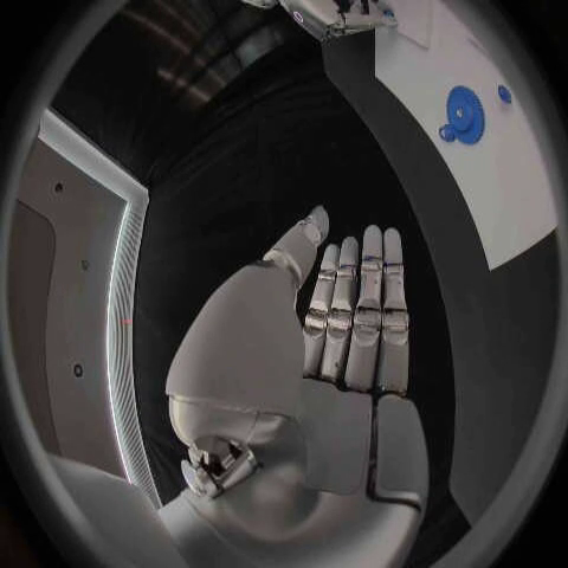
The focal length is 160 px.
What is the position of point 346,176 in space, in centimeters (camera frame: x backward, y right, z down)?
(-69.0, 28.2, -41.8)

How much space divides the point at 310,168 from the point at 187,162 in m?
1.009

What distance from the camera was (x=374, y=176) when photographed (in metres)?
0.654

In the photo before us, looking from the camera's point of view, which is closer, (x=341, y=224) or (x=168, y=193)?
(x=341, y=224)

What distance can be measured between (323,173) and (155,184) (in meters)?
1.539

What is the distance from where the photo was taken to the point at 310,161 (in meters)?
0.744

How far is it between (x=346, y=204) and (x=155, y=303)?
1324 millimetres

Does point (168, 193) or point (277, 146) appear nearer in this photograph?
point (277, 146)

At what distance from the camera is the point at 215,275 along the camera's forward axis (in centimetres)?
81.6

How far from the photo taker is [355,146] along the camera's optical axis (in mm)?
692

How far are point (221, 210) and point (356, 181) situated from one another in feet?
2.409

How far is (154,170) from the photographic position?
1103 mm

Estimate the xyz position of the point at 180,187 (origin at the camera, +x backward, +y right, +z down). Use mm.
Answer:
(-999, -824, -599)

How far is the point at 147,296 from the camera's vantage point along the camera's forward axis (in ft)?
3.245

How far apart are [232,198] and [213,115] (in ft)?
2.541

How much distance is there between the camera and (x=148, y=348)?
2.916ft

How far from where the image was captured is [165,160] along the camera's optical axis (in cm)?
106.7

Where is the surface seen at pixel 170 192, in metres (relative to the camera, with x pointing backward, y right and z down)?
(-1.033, -0.948, -0.602)

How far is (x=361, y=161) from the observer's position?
0.678 m

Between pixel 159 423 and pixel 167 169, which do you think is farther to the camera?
pixel 167 169

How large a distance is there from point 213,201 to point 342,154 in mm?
767
